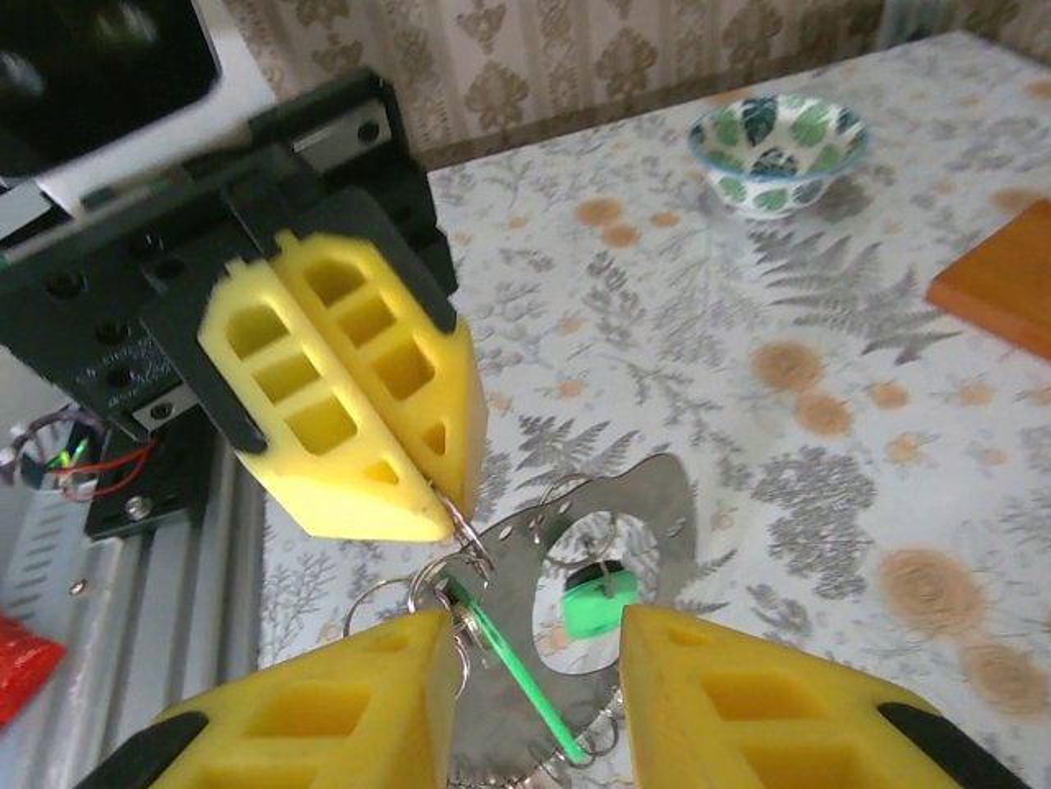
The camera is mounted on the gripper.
Measured across, the small patterned bowl comes to 0.12 m.
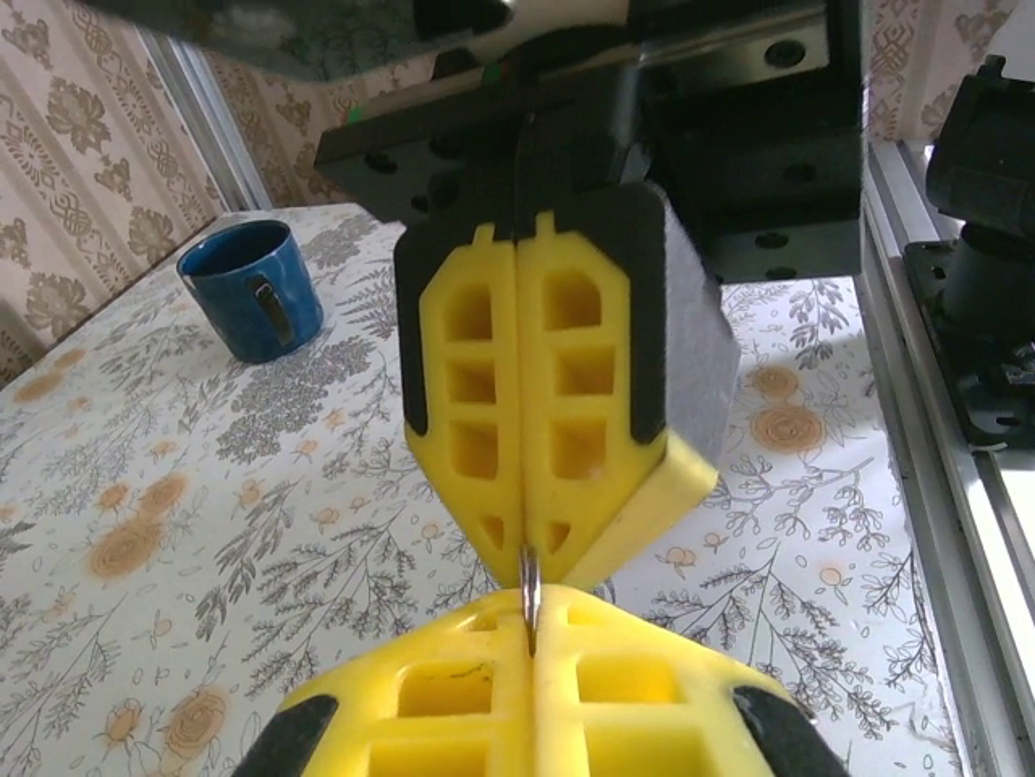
Measured across, the blue cup comes to 0.08 m.
